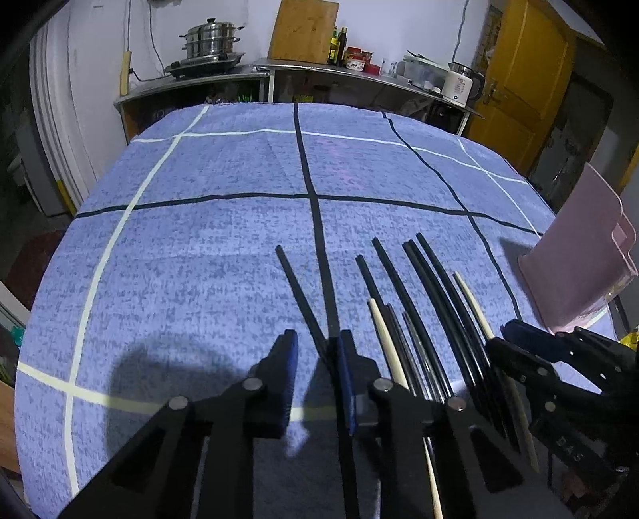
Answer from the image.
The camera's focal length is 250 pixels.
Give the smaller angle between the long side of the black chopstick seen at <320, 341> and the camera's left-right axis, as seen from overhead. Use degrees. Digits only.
67
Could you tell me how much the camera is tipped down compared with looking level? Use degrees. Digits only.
50
